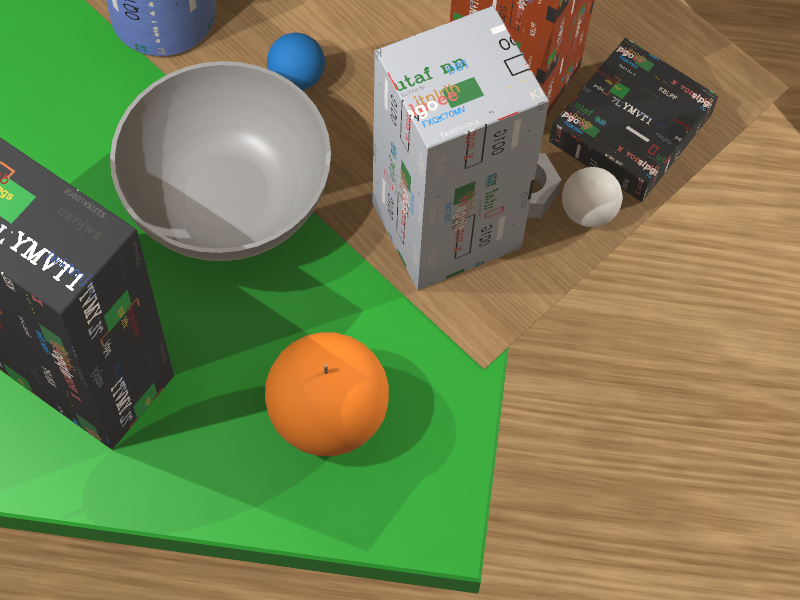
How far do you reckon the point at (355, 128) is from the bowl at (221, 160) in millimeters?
roughly 95 millimetres

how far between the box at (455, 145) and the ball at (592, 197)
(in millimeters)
175 millimetres

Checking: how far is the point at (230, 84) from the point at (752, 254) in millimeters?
Straight line: 1011 millimetres.

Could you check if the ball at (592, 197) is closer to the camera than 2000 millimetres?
Yes.

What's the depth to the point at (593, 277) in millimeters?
1990 millimetres from the camera.

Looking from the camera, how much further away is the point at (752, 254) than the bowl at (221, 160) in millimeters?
My estimate is 847 millimetres.

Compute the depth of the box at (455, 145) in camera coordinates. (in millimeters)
970 millimetres or so.

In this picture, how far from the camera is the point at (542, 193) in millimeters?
The camera is 1136 millimetres from the point at (542, 193).

